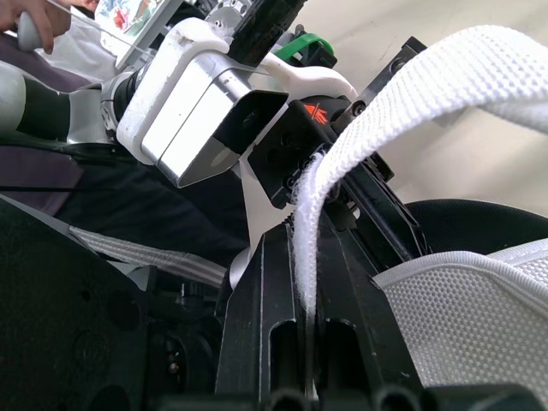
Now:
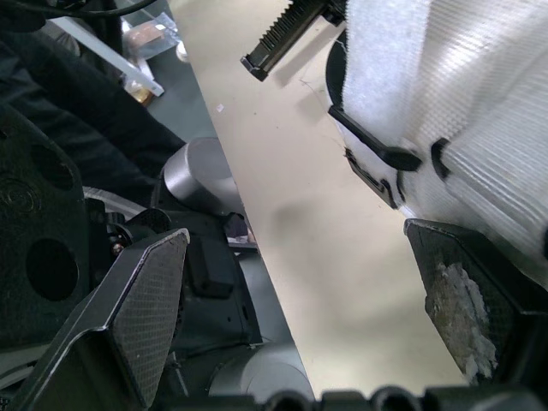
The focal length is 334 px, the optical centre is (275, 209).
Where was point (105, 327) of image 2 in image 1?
on the gripper
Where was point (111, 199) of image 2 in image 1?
[197, 261]
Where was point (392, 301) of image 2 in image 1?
out of view
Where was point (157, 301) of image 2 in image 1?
on the gripper
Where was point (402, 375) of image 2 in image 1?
out of view
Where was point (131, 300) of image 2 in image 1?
on the gripper
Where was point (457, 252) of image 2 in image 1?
on the gripper
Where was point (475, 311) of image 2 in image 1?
on the gripper
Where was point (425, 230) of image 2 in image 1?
on the gripper
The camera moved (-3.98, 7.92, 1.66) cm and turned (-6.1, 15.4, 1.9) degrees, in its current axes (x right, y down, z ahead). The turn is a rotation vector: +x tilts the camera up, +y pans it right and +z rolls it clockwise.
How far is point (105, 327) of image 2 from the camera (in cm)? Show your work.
In image 1: it moves with the camera, so can't triangulate
Depth ≈ 5.9 cm
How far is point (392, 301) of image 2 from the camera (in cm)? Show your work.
In image 1: out of view, so can't triangulate
Depth ≈ 13.0 cm
